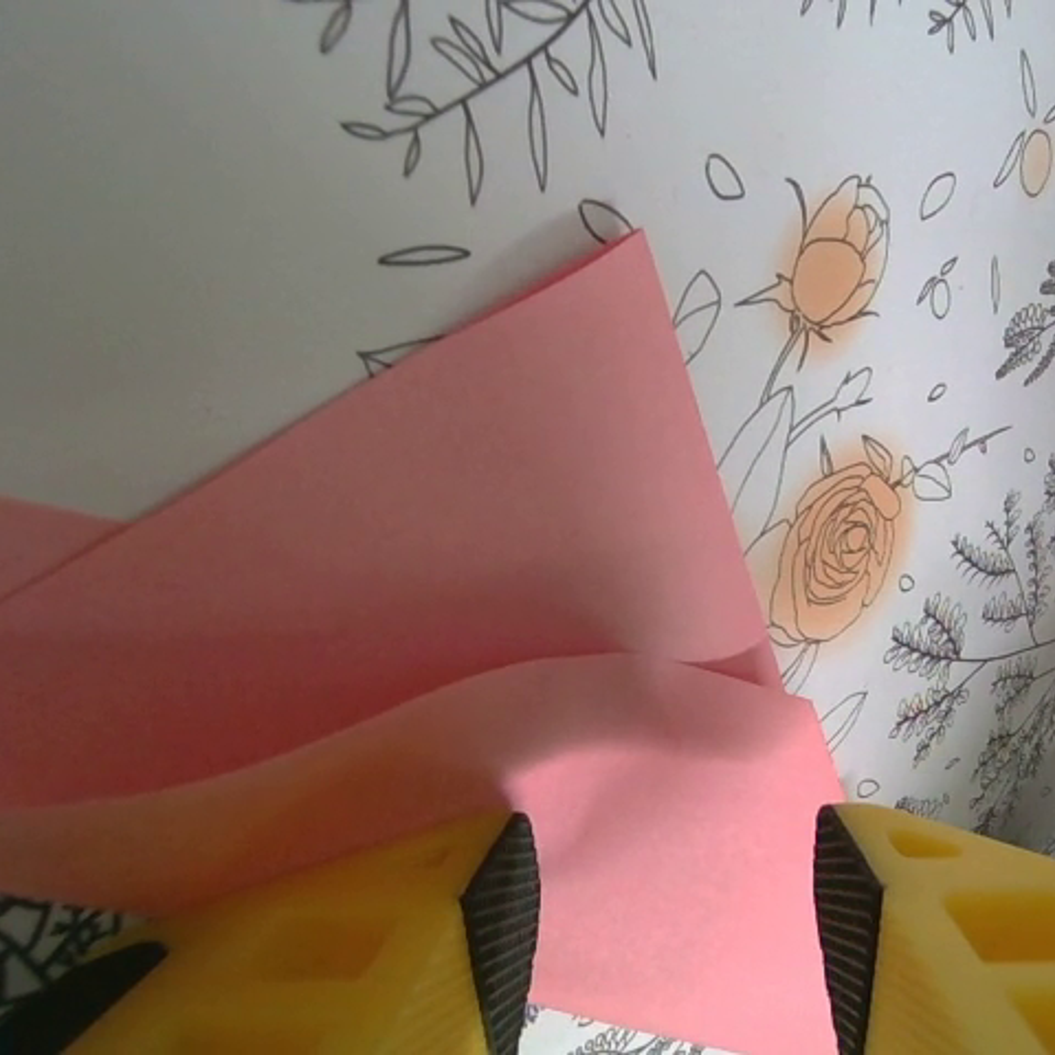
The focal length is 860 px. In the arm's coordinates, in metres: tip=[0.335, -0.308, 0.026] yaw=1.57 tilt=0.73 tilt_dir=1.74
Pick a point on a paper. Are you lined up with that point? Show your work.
Paper: pixel (449, 638)
Where the gripper would land if lowered straight down: (625, 809)
Error right in the image ≈ -0.018 m
Error up in the image ≈ 0.027 m
Image right, in the arm's axes = (cos(yaw), sin(yaw)) = (cos(1.57), sin(1.57)) = (0.001, 1.000)
Image up, in the arm's axes = (-sin(yaw), cos(yaw)) = (-1.000, 0.001)
Move = error right × image right + error up × image up = -0.018 × (0.001, 1.000) + 0.027 × (-1.000, 0.001) = (-0.027, -0.018) m
Goal = tip + move = (0.335, -0.308) + (-0.027, -0.018) = (0.308, -0.326) m
Length of the move = √((-0.027)² + (-0.018)²) = 0.032 m
Lined up (within 0.02 m)? 0.032 ≥ 0.02, so no
